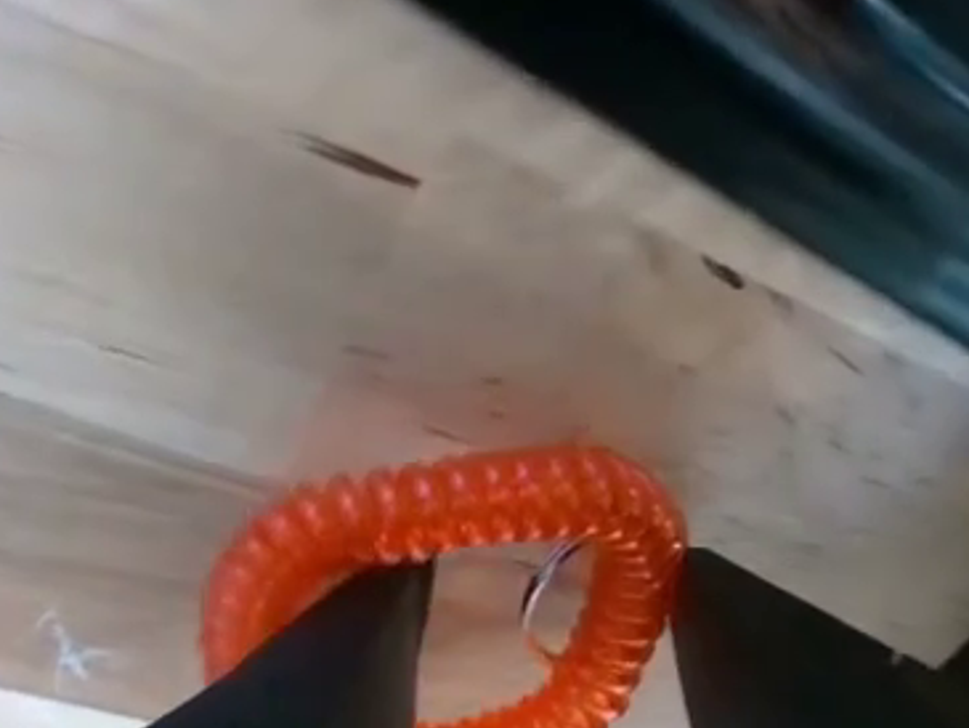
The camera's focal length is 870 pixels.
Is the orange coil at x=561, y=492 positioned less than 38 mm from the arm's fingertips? Yes.
